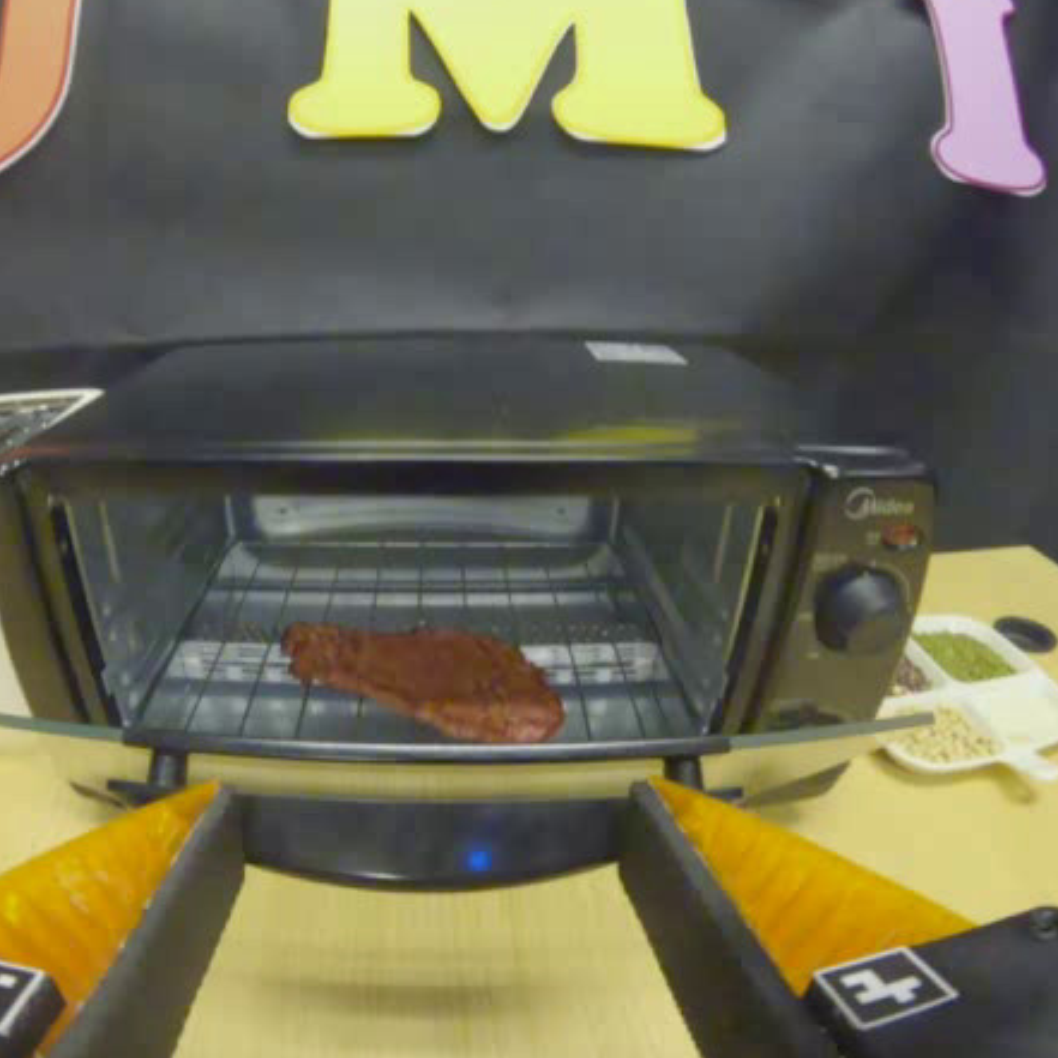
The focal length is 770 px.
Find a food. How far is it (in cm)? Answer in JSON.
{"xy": [442, 675], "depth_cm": 30.7}
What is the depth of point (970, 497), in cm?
67.5
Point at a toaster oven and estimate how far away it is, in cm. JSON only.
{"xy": [111, 538], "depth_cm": 29.1}
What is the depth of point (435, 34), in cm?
49.9
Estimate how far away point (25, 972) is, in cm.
6.6
